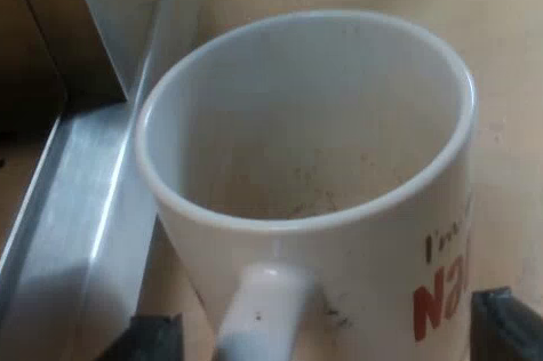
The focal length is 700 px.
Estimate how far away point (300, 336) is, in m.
0.159
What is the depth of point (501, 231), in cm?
25.3
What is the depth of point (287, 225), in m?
0.141
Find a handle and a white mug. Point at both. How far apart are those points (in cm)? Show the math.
Handle: pixel (273, 298), depth ≈ 14.3 cm
White mug: pixel (303, 144), depth ≈ 21.9 cm
Difference in the image plane ≈ 3.8 cm
Depth difference = 21.9 − 14.3 = 7.6 cm
Straight-line distance = √(difference in the image plane² + depth difference²) = √(3.8² + 7.6²) = 8.5 cm
